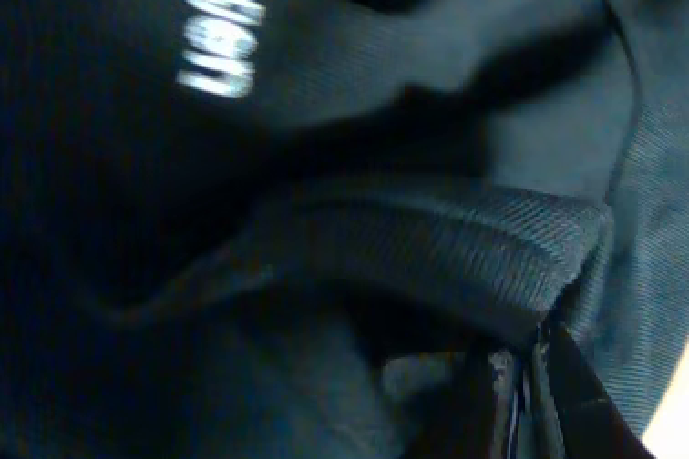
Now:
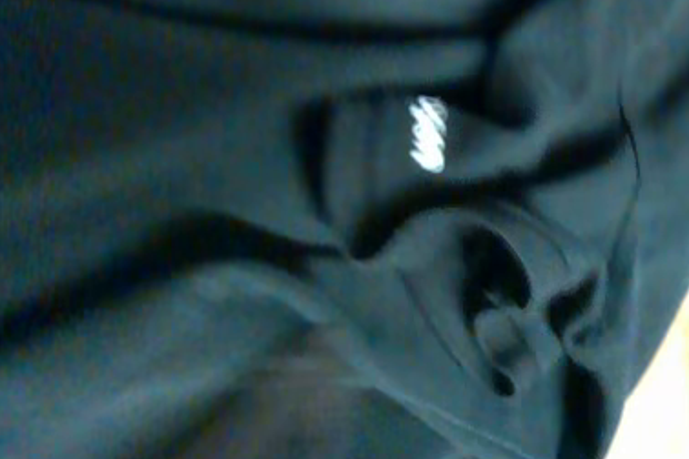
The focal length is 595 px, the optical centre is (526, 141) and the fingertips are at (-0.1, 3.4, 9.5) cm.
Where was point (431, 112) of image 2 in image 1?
out of view
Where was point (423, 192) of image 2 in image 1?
[216, 142]
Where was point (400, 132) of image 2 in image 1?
[159, 33]
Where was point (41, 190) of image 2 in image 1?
out of view
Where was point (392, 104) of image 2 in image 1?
out of view
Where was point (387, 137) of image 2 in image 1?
[122, 40]
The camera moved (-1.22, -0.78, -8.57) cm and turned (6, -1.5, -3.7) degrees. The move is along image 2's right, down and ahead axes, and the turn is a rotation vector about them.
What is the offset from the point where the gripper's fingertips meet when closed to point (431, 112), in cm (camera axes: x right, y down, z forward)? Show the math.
Match in image 1: out of view, so can't triangulate
Estimated depth ≈ 17.9 cm
Right of the camera = (x - centre x) × depth / focal length = (431 - 526) × 17.9 / 595 = -2.9 cm
Down from the camera = (y - centre y) × depth / focal length = (112 - 141) × 17.9 / 595 = -0.9 cm
From the fingertips = (right, down, depth) - fingertips = (-2.9, -0.9, 17.9) - (-0.1, 3.4, 9.5) = (-2.8, -4.3, 8.4) cm
Would the fingertips close on that exact spot? no
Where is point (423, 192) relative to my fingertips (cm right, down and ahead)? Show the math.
Match in image 1: (216, 142)
Lens distortion: small
Without the rotation = (216, 142) rotated by (-6, 1.5, 3.7) degrees = (233, 185)
Shift in x = 233 - 423 = -190 px
Pixels from centre = 233 - 526 = -293 px
Depth = (focal length × move right - pixels from centre × move ahead) / shift = (595 × (-1.22) - (-293) × (-8.57)) / (-190) = (-725.9 - 2511.01) / (-190) = -3236.91 / (-190) = 17.0 cm
Right of the camera = (x - centre x) × depth / focal length = (423 - 526) × 17.0 / 595 = -2.9 cm
Down from the camera = (y - centre y) × depth / focal length = (192 - 141) × 17.0 / 595 = 1.5 cm
From the fingertips = (right, down, depth) - fingertips = (-2.9, 1.5, 17.0) - (-0.1, 3.4, 9.5) = (-2.8, -1.9, 7.5) cm
Would the fingertips close on that exact spot? no
